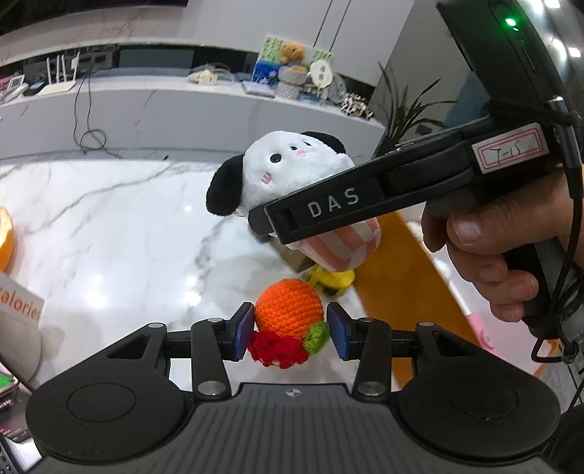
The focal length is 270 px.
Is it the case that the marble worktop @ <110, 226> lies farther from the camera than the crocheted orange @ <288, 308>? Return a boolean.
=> True
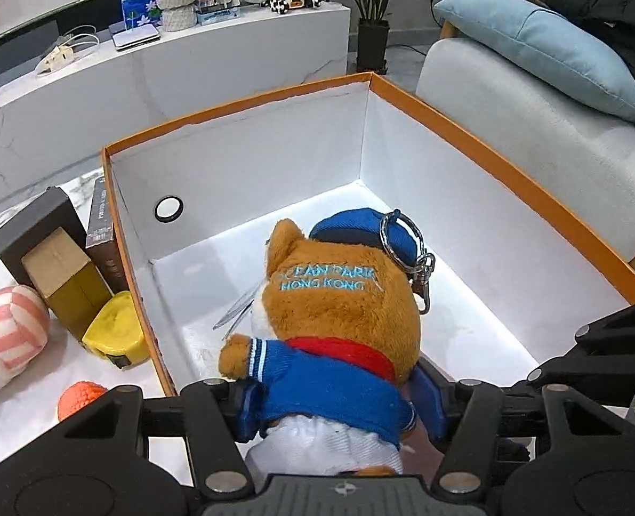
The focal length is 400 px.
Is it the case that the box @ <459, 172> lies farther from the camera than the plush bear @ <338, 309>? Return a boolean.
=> True
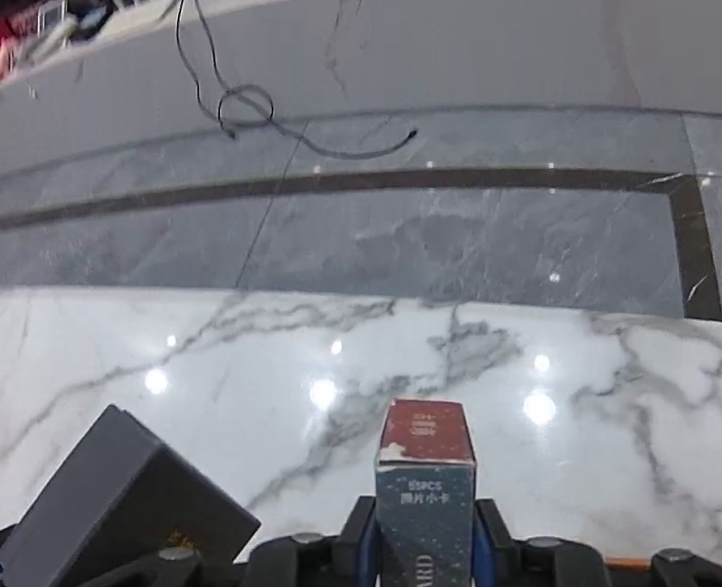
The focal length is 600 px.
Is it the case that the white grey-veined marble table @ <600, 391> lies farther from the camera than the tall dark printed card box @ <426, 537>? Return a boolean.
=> True
